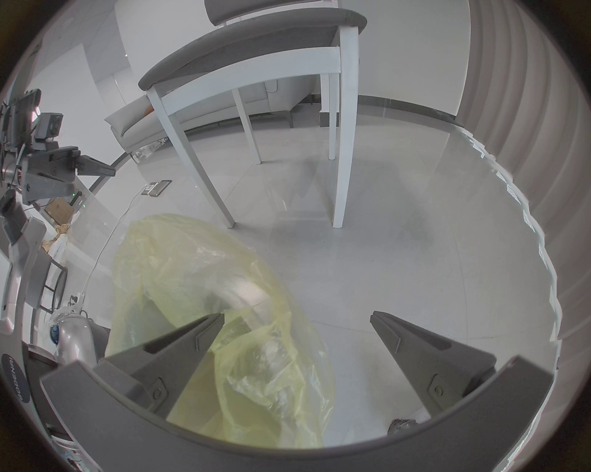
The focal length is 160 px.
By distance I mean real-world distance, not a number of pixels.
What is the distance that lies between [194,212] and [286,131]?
2.418 ft

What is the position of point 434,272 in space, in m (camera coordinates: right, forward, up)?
(0.356, 0.321, -0.093)

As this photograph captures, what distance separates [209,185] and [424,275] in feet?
1.93

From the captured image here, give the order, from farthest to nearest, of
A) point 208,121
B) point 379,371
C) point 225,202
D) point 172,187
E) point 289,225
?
point 208,121, point 172,187, point 225,202, point 289,225, point 379,371

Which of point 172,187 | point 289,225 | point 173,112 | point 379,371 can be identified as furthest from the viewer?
point 172,187

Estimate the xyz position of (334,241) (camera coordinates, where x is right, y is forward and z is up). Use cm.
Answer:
(10.5, 41.7, -1.3)

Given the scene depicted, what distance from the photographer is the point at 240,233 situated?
1.555 ft

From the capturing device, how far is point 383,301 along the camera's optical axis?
0.31 meters

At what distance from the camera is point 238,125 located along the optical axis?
1.17m

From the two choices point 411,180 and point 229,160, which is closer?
point 411,180

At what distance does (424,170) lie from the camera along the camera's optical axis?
548mm

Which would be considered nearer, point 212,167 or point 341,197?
point 341,197

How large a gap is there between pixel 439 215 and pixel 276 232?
1.758 ft

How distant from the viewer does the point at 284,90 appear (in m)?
0.69

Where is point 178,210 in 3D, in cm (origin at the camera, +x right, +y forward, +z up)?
(-51.2, 60.0, 11.0)

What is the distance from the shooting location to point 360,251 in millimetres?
389

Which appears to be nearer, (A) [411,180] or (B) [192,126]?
(A) [411,180]

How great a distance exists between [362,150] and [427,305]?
689 mm

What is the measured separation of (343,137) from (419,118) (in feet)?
5.01

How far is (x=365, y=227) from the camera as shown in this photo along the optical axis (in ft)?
1.40

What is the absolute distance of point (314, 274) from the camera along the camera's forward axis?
373 millimetres

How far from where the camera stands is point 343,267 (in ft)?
1.22

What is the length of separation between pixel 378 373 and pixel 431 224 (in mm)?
433
